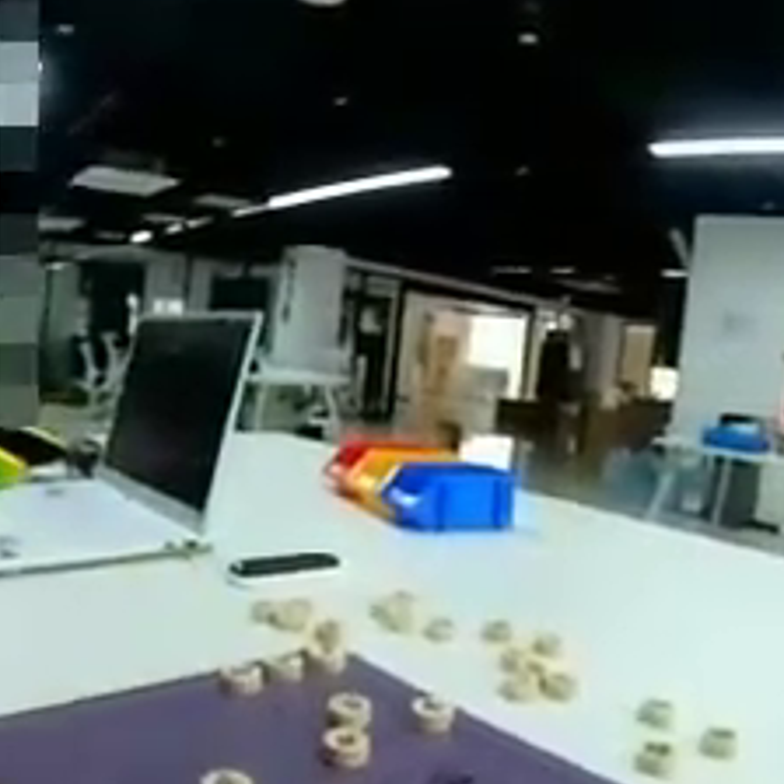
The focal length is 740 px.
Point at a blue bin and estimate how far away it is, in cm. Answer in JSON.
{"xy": [432, 495], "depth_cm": 98.2}
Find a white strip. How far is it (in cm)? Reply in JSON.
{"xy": [757, 145], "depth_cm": 362.8}
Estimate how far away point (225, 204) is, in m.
5.170
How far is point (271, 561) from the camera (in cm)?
71.8
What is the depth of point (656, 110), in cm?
355.6
